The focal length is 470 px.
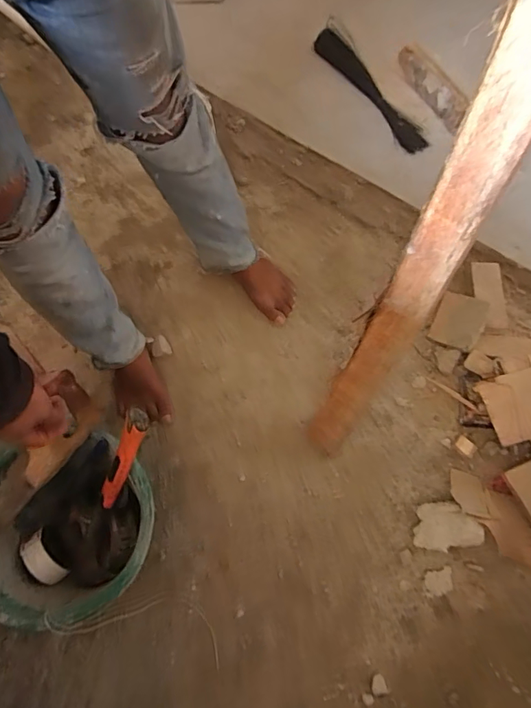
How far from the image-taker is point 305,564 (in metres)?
0.79

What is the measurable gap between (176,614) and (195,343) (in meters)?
0.49

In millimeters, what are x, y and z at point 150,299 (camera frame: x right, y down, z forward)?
(-250, -119, 1016)

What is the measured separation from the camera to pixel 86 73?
0.55 metres

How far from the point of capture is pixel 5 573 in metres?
0.69

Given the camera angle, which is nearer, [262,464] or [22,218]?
[22,218]

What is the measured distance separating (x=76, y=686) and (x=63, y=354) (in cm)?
59.3

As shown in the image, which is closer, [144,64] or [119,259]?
[144,64]

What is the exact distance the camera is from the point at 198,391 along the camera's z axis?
3.028 feet

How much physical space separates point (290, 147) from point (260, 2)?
68.9 centimetres

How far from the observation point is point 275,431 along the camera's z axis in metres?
0.88

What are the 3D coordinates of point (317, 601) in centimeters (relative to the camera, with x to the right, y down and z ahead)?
(8.6, 40.8, 76.7)

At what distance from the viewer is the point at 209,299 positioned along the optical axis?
3.346 ft

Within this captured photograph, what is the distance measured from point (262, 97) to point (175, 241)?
646 millimetres

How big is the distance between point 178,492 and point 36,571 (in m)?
0.25

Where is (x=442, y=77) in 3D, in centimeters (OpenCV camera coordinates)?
(42.7, -66.8, 113.5)

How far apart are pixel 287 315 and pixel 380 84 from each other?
70.4 cm

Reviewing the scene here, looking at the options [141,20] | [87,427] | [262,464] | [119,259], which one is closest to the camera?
[141,20]

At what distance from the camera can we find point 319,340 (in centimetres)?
96.6

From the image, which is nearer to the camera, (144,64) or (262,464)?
(144,64)

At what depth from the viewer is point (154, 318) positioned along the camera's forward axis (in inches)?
39.14

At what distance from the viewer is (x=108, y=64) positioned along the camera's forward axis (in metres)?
0.53

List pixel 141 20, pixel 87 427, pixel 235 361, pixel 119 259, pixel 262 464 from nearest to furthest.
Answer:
pixel 141 20
pixel 87 427
pixel 262 464
pixel 235 361
pixel 119 259
